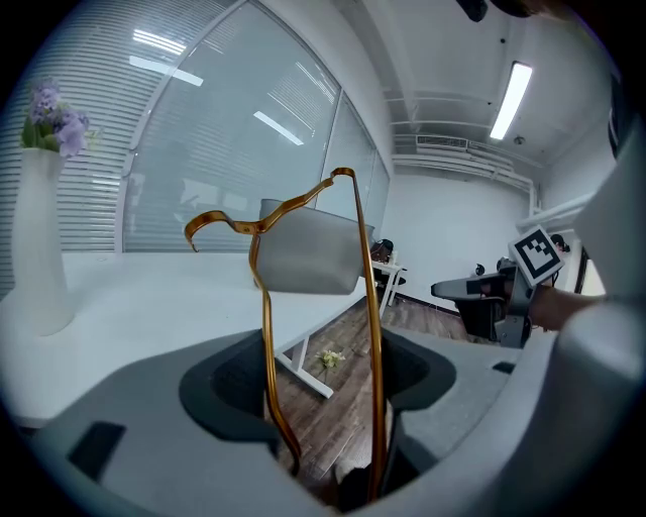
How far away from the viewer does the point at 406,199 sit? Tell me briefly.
That's 2.90 m.
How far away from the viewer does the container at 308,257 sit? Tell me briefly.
That's 0.41 m.
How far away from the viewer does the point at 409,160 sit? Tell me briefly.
That's 2.53 m.
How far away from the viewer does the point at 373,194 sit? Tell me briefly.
That's 2.23 m.
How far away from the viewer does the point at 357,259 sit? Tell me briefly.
That's 0.48 m.
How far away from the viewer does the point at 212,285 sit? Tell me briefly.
That's 0.34 m.
